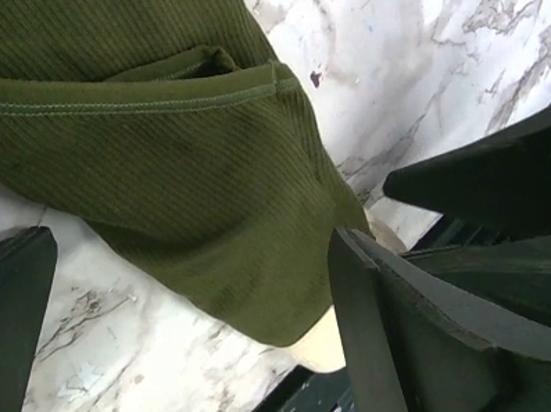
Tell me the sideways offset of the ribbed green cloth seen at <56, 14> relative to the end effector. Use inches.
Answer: 1.2 inches left, approximately.
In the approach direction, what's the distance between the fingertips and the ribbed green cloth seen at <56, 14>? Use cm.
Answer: Around 2.7 centimeters forward.
